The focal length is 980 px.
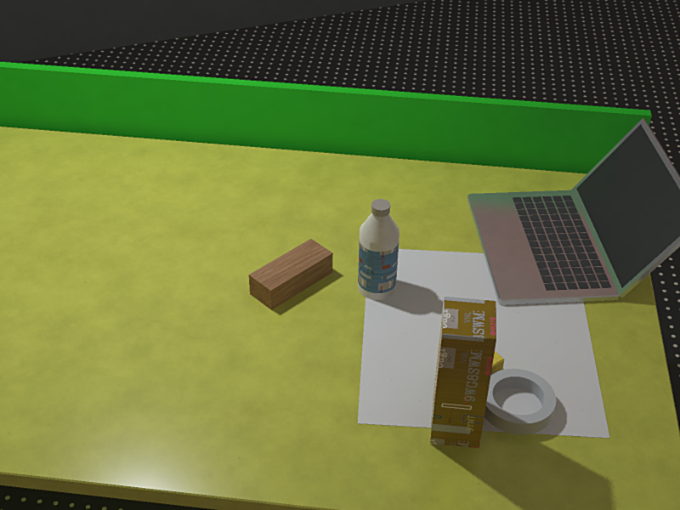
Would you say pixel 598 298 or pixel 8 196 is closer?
pixel 598 298

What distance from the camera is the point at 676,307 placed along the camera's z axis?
2.676m

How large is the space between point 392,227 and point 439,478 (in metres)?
0.411

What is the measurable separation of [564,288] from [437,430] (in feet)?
1.322

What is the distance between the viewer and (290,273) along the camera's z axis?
1610mm

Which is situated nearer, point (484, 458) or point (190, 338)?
point (484, 458)

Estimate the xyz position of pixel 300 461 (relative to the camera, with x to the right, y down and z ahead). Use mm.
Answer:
(-55, 287, 1363)

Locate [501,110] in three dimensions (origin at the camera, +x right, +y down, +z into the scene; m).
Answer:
(0.307, -0.276, 1.872)

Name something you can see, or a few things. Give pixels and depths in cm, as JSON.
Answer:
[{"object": "bottle", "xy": [378, 253], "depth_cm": 156.3}]

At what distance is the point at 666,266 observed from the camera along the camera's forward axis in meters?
2.811

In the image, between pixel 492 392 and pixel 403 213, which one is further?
pixel 403 213

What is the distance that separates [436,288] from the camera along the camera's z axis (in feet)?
5.413

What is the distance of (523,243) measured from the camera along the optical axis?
1.729 metres

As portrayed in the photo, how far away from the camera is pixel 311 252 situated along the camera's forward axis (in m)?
1.652

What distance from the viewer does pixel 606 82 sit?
3.640m

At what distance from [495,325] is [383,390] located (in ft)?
0.872

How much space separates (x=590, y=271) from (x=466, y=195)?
303 millimetres

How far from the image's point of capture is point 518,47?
12.618 feet
